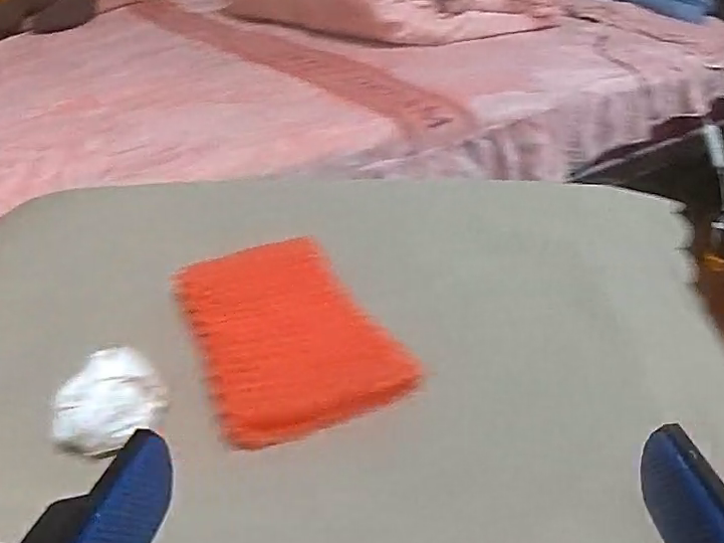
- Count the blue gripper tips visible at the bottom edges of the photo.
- There are two blue gripper tips.
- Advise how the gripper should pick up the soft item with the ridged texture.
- Pinch it gently across its narrower sides and lift it slowly, since it looks soft and may bend.
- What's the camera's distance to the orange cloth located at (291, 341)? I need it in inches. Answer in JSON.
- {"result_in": 12.9}
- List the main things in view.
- Orange ribbed cloth, crumpled white ball, grey surface, pink bed, pillow, blue gripper tips.
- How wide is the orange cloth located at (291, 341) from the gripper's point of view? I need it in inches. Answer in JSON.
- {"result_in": 3.7}
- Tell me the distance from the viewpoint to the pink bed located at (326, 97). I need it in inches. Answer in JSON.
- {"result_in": 36.0}
